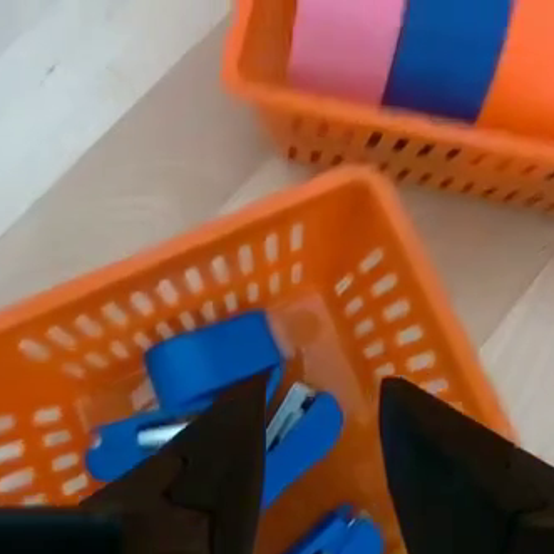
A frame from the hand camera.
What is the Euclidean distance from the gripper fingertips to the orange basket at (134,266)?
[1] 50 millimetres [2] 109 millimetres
1
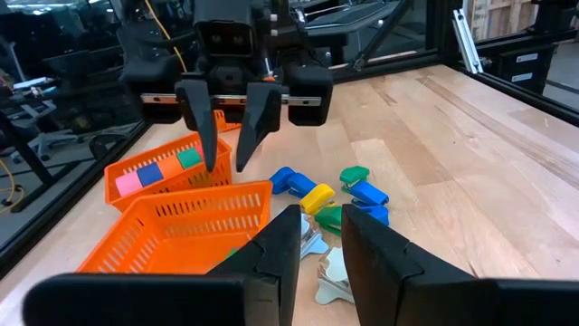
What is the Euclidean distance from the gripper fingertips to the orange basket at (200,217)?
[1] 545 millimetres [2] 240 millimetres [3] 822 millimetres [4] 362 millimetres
2
